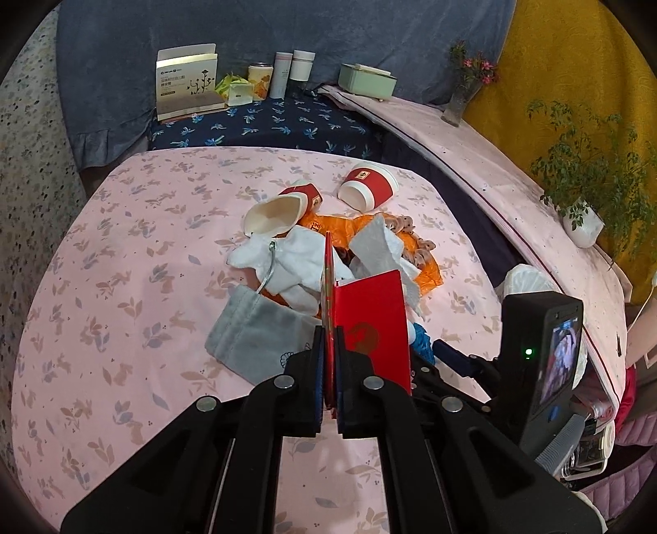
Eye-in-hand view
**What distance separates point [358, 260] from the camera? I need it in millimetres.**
253 mm

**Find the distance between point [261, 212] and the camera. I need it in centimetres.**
26.1 cm

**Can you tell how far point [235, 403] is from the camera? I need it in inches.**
2.8 in

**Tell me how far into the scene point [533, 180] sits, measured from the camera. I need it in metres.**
0.820 m

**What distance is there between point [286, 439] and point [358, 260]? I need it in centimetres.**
18.1 cm

